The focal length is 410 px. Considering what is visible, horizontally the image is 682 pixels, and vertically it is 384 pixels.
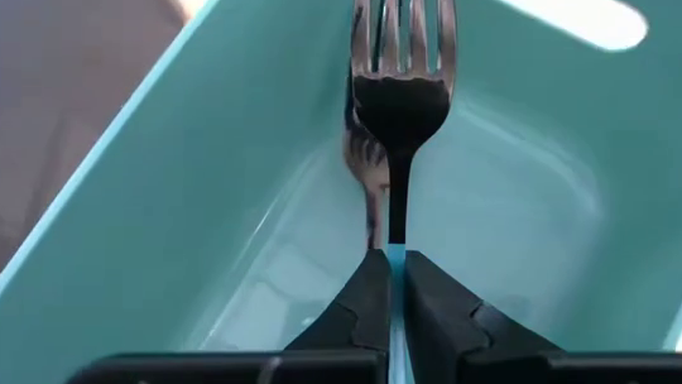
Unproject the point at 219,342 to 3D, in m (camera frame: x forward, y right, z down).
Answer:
(0.164, -0.048, 0.060)

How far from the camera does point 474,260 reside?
159 mm

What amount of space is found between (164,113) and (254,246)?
0.242 feet

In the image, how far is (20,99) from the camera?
8.03 inches

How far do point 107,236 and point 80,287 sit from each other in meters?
0.01

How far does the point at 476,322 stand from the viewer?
0.07 metres

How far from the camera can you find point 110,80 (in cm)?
20.1

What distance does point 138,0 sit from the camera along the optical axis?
0.21 meters

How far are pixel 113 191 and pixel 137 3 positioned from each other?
0.469ft

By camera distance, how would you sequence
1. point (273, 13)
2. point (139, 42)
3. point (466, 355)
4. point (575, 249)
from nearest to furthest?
point (466, 355) → point (273, 13) → point (575, 249) → point (139, 42)

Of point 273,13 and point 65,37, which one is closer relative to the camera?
point 273,13

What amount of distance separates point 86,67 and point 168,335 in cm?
13.7

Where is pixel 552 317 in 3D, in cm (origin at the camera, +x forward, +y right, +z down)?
(15.1, 8.0, 4.8)

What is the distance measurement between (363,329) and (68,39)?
0.727ft

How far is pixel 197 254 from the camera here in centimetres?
15.0

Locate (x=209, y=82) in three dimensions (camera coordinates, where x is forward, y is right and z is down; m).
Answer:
(0.120, -0.038, -0.031)

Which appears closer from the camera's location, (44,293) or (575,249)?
(44,293)

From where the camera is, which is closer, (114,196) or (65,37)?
(114,196)

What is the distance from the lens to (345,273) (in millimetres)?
165

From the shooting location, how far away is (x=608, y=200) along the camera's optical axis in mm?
155

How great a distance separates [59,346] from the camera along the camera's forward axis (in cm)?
11.5

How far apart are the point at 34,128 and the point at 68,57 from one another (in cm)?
3.8

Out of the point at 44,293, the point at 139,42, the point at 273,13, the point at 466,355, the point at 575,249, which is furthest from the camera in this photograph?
the point at 139,42
